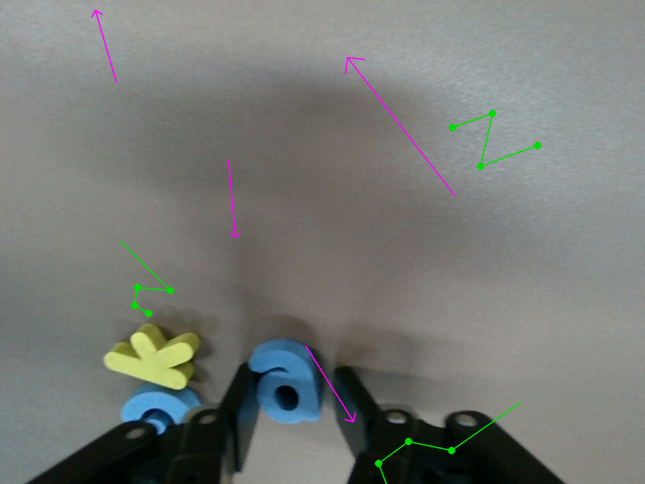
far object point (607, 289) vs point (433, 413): Point (433, 413)
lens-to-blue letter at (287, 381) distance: 14 cm
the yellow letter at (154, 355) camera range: 15 cm
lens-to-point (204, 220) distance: 14 cm
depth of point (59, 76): 13 cm
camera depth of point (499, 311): 14 cm
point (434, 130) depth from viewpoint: 12 cm
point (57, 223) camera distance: 14 cm
